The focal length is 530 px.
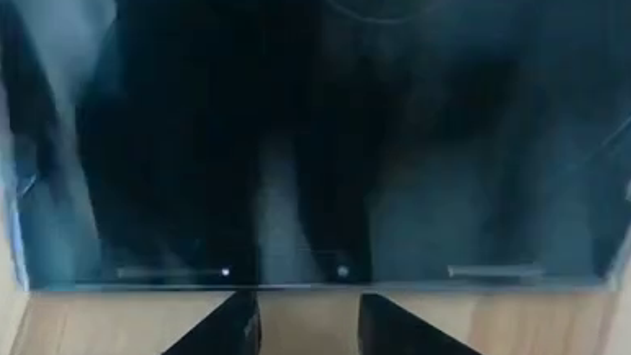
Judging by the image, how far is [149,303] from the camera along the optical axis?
0.337ft

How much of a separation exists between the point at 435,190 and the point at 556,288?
0.033m

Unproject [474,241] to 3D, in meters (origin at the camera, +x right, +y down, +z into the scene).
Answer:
(0.034, 0.014, 0.115)

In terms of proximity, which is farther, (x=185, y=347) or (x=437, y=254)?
(x=437, y=254)

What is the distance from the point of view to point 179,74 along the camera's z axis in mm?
105

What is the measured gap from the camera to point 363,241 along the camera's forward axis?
11.2 cm

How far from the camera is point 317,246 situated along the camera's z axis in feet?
0.359

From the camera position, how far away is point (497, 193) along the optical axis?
0.385 feet

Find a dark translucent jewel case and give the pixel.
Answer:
(389,120)

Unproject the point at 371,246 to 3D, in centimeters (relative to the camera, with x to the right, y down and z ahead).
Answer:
(1.2, 1.5, 11.2)

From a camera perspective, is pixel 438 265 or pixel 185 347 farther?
pixel 438 265

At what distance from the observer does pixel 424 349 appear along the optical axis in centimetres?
8.0

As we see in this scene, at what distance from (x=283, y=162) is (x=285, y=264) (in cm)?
2.1

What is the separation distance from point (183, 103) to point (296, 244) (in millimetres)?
36

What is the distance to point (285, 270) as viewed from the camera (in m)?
0.107

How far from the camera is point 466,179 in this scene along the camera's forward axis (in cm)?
11.6

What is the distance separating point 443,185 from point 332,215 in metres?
0.024
